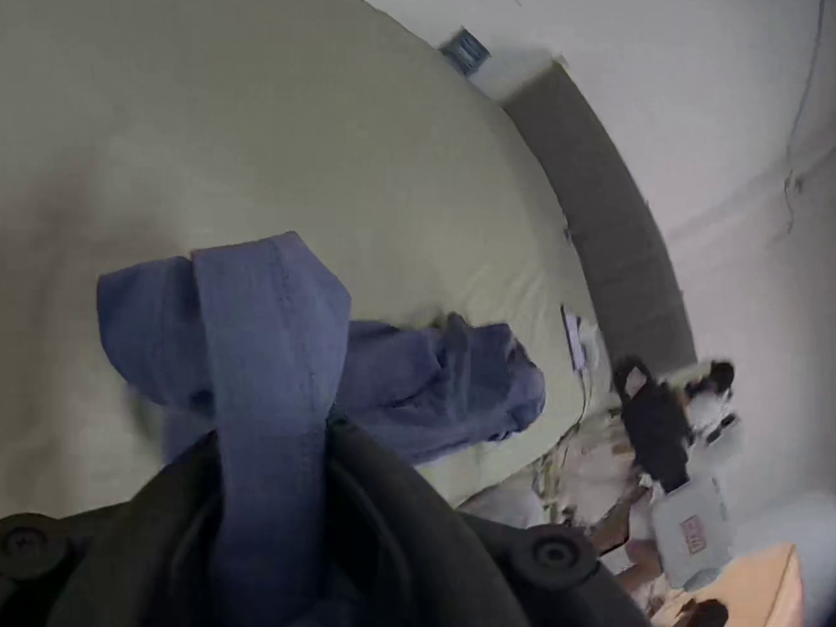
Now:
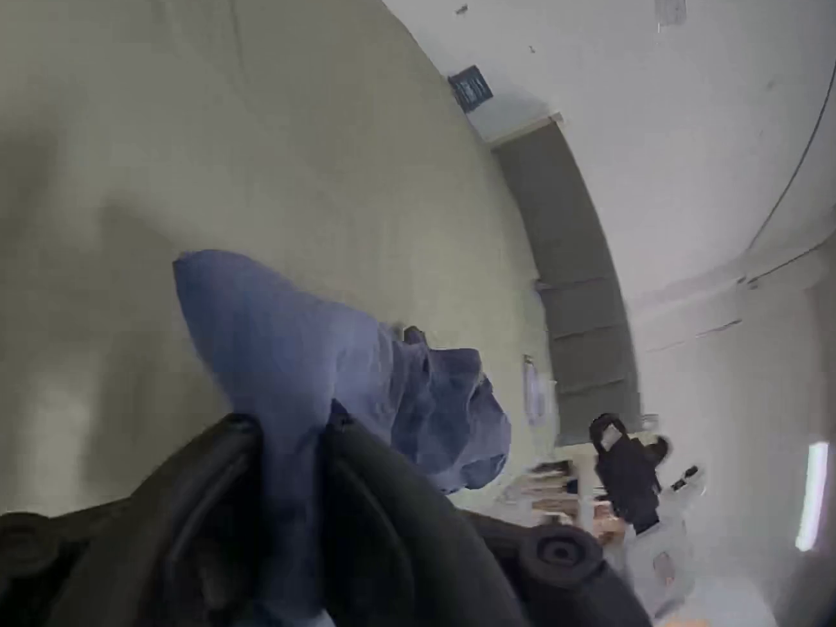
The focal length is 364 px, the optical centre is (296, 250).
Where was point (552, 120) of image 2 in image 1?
[556, 63]
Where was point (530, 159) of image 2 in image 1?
[540, 108]
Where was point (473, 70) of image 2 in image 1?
[463, 33]
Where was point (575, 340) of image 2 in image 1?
[616, 283]
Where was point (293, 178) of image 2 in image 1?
[270, 199]
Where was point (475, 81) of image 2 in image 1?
[468, 43]
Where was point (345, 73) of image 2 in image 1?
[316, 78]
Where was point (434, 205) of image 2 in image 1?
[433, 182]
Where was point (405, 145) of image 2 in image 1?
[393, 130]
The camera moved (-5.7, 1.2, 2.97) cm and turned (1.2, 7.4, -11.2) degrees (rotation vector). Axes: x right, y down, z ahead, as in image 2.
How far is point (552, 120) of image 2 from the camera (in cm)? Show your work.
Same point in image 1: (556, 63)
Lens distortion: too large to triangulate
Estimated depth ≈ 114.7 cm
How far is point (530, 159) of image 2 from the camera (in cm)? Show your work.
Same point in image 1: (540, 108)
Lens distortion: too large to triangulate
Estimated depth ≈ 116.8 cm
